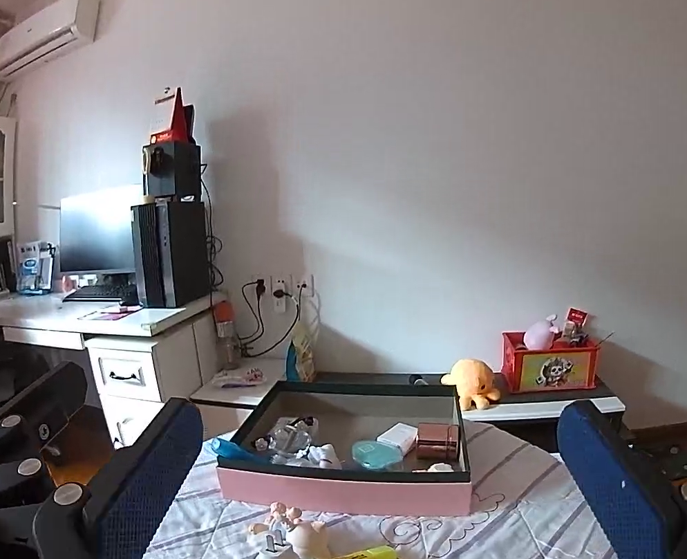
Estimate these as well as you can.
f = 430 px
Prompt: What distance separates the spot at pixel (x=475, y=38) from the camera?
A. 0.50 m B. 1.42 m C. 0.84 m
Response: B

Prompt: In this picture, how far from the camera is the spot at pixel (x=311, y=261)?
A. 1.64 m B. 0.39 m C. 0.63 m D. 1.02 m
Response: A

Prompt: Pick the farther one: the spot at pixel (x=102, y=112) or the spot at pixel (x=460, y=7).
A. the spot at pixel (x=102, y=112) B. the spot at pixel (x=460, y=7)
Response: A

Prompt: Depth of the spot at pixel (x=203, y=140) from the viewer?
A. 1.66 m B. 0.96 m
Response: A

Prompt: Checking: how far is the spot at pixel (x=186, y=382) from my camera right now?
A. 1.38 m B. 0.72 m
Response: A

Prompt: From this vantage point, how far off is the spot at pixel (x=639, y=59)?
A. 0.75 m B. 1.29 m
Response: B

